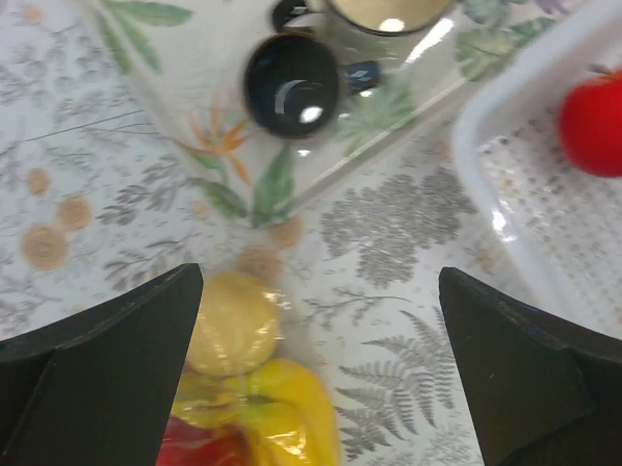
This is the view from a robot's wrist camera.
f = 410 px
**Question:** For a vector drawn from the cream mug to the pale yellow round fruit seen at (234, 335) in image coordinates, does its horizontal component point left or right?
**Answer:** Left.

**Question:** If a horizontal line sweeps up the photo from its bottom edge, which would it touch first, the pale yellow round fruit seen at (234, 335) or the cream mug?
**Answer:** The pale yellow round fruit.

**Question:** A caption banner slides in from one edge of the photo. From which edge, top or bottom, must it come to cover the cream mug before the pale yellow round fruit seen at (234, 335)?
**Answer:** Top.

